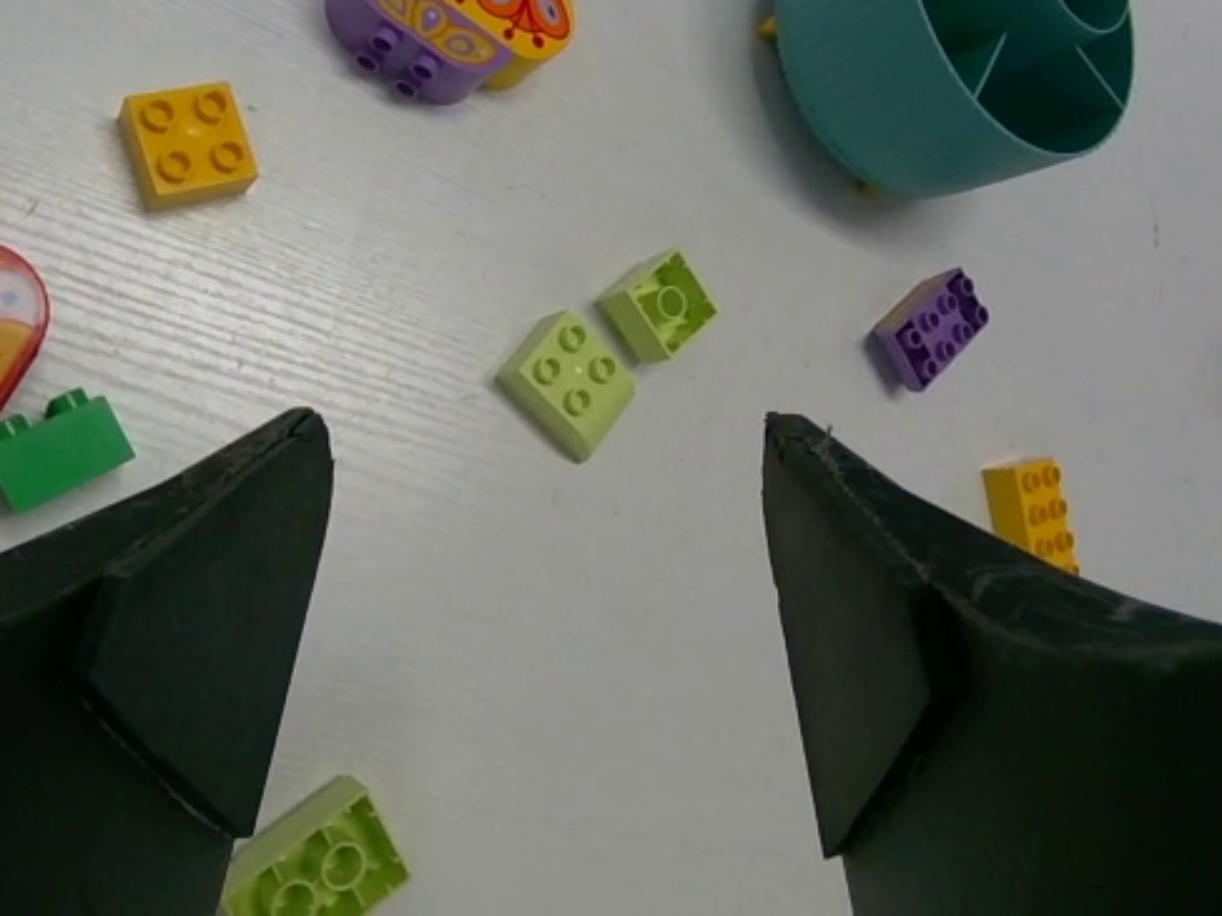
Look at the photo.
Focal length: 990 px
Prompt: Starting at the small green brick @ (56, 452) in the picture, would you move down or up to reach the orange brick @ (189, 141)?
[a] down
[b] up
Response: b

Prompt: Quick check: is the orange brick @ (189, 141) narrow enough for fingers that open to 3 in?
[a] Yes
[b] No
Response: a

